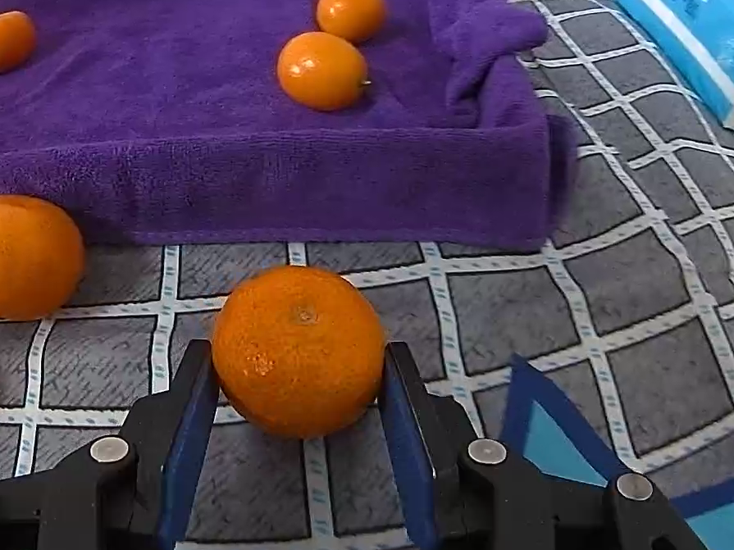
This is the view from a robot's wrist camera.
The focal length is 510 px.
| camera-to-large mandarin distance | 98 mm |
| camera-to-blue tissue pack distance | 179 mm |
| breadth of the large mandarin | 37 mm |
| Euclidean the large mandarin seen at (298, 348)–the blue tissue pack seen at (708, 22) | 260 mm |
